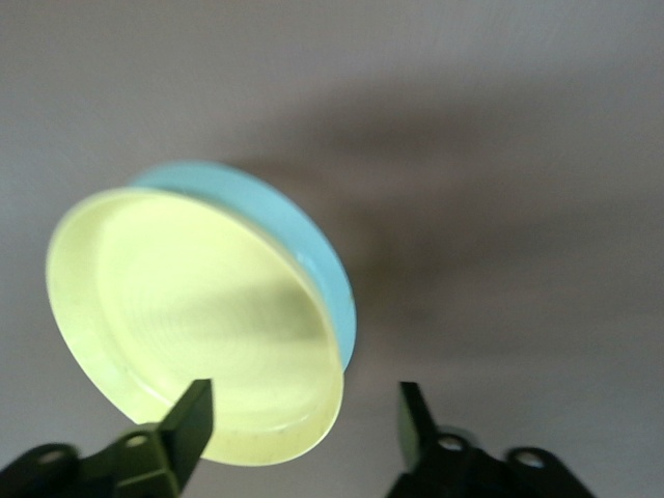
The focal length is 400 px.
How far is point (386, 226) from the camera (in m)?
0.211
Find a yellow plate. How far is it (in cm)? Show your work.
Position in the image: (171, 295)
Opposite edges: (49, 248), (340, 397)
Apparent size = √((340 - 49)² + (397 - 248)²) = 327 px
Physical size ≈ 18.1 cm
Depth = focal length × physical size / apparent size = 400 × 18.1 / 327 = 22.1 cm
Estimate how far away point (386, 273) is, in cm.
22.2
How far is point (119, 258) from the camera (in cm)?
23.9
